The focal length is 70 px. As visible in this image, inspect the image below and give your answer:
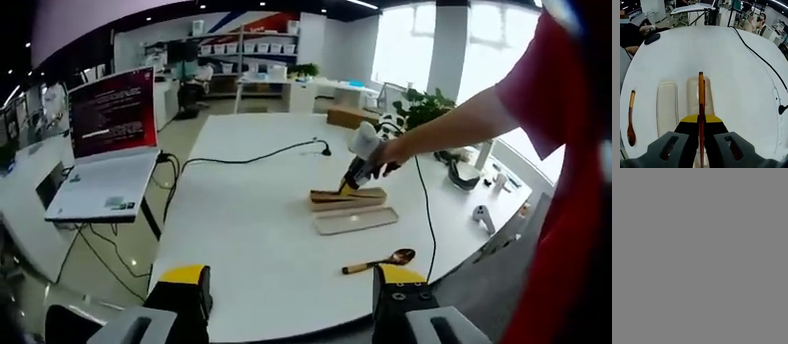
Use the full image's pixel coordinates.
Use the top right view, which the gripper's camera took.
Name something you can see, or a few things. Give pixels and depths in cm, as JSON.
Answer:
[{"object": "case", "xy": [690, 94], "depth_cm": 16.3}]

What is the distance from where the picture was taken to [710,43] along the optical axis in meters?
0.258

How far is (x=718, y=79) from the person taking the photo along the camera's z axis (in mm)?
189

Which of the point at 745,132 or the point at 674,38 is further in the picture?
the point at 674,38

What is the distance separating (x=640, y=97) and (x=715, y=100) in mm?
205

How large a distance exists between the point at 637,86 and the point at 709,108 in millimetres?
226

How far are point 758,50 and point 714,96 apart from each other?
0.345m

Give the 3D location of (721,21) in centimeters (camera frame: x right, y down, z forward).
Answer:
(45.1, -144.5, 124.3)

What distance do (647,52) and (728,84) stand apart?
339mm

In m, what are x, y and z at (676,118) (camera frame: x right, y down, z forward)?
(-0.059, 0.076, 0.140)

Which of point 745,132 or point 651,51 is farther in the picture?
point 651,51

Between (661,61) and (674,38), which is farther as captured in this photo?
(674,38)

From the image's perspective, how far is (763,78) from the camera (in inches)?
7.89

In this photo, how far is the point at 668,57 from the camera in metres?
0.216

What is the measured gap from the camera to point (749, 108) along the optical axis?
15.7 cm

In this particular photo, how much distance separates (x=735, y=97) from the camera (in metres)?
0.170

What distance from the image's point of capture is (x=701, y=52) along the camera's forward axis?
9.03 inches

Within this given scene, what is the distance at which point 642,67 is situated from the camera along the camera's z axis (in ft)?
0.646
